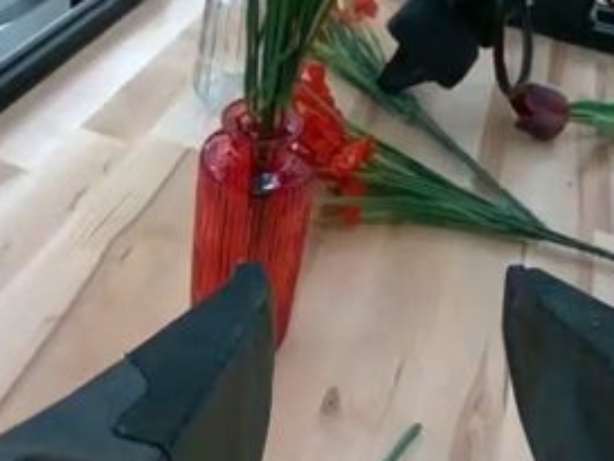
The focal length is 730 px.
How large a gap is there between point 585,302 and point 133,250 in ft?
1.162

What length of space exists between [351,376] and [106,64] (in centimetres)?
32.1

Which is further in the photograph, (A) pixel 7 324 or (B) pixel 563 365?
(A) pixel 7 324

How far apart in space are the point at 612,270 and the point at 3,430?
356 mm

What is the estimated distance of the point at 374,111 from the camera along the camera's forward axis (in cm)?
55.3

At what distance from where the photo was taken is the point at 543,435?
9.3 cm

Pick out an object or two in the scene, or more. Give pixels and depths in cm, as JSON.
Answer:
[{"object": "red vase", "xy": [248, 217], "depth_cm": 31.9}]

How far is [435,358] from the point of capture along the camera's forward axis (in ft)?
1.285

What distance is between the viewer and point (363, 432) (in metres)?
0.354

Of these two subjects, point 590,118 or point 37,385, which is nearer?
point 37,385

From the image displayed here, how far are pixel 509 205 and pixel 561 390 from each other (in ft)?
1.370

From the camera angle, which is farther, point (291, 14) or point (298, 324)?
point (298, 324)

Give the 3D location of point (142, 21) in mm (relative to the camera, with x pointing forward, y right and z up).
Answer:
(607, -139, 177)

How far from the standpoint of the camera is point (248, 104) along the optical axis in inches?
11.96

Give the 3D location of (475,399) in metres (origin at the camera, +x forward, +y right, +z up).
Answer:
(0.376, 0.086, -0.085)

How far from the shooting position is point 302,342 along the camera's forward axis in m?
0.388

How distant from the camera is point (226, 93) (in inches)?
20.40

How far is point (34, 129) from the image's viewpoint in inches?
19.15
